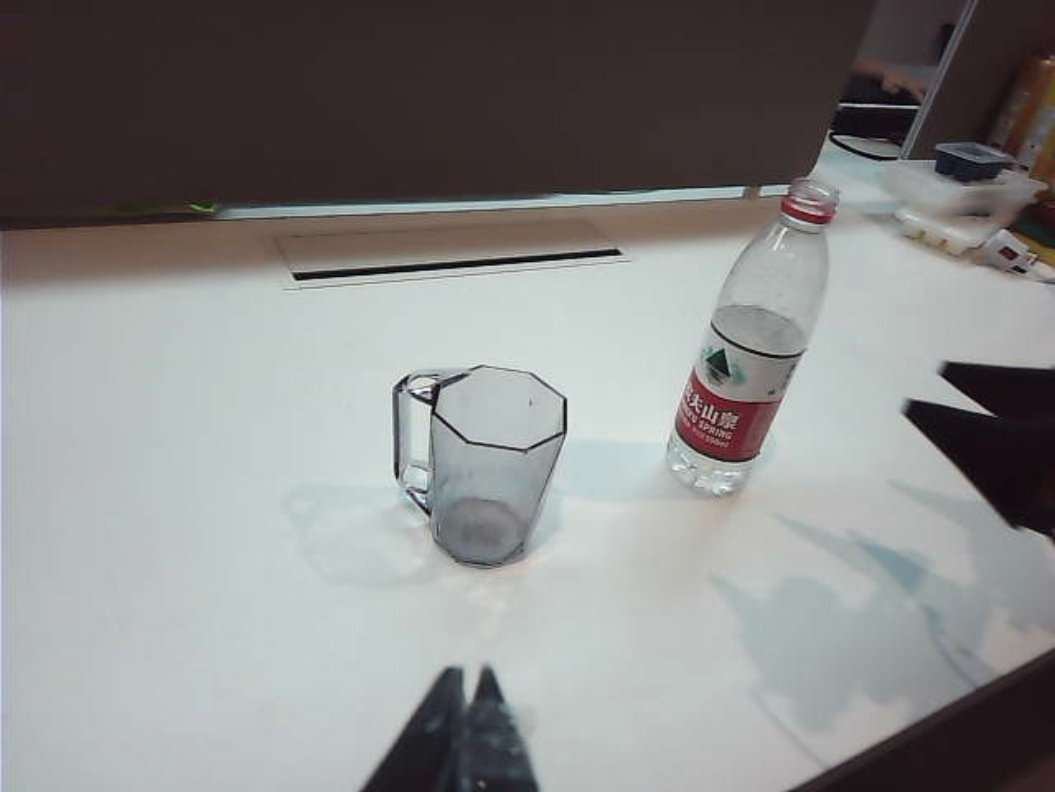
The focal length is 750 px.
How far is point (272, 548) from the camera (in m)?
0.45
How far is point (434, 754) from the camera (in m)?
0.08
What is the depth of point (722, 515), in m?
0.54
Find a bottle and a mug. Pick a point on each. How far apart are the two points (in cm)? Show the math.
Bottle: pixel (767, 309), depth ≈ 46.6 cm
Mug: pixel (497, 419), depth ≈ 46.8 cm
Gap across the image ≈ 18.2 cm
Depth gap = 46.8 − 46.6 = 0.2 cm
Total distance = √(gap across the image² + depth gap²) = √(18.2² + 0.2²) = 18.2 cm
